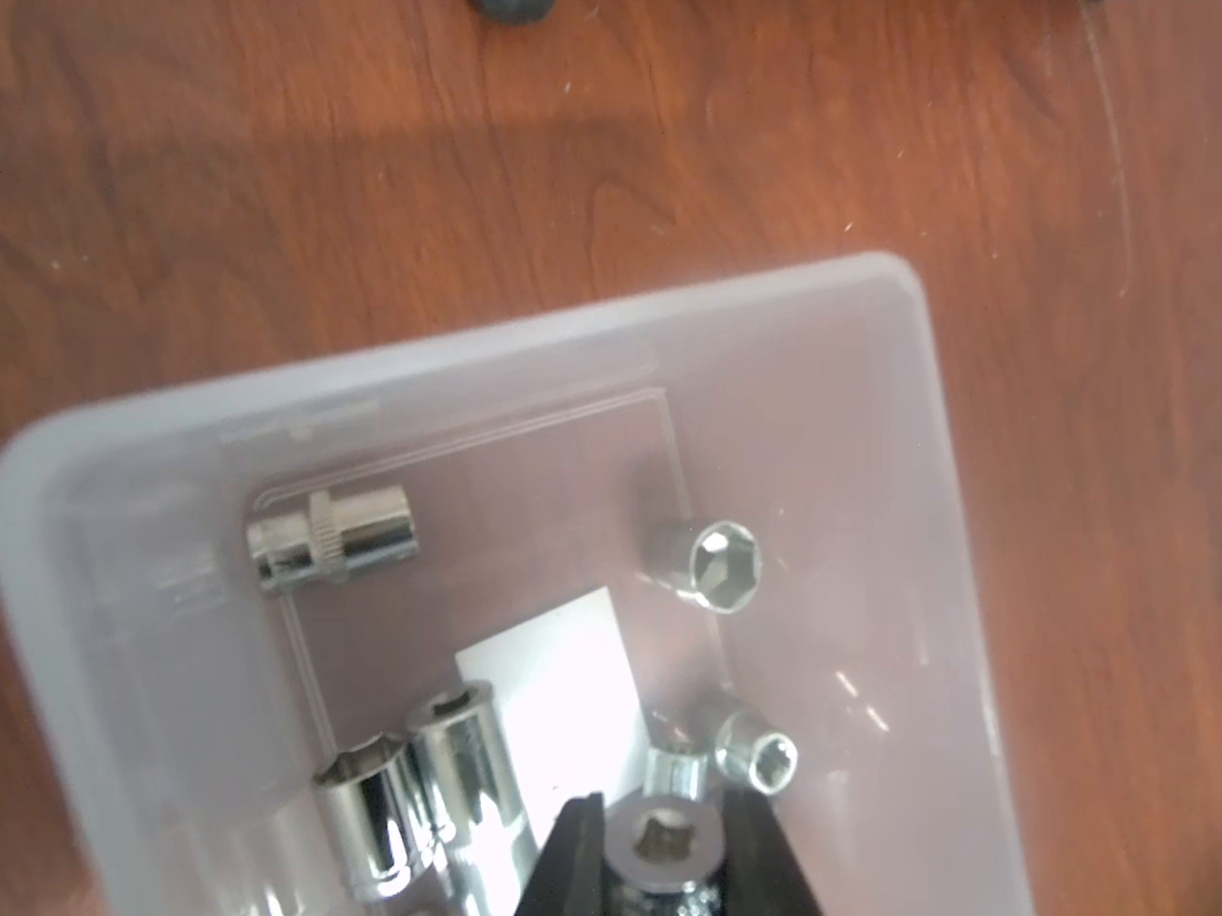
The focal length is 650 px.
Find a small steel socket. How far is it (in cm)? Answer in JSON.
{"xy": [332, 540], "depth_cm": 11.6}
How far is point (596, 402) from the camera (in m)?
0.15
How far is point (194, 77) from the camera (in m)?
0.12
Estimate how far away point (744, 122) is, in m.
0.17
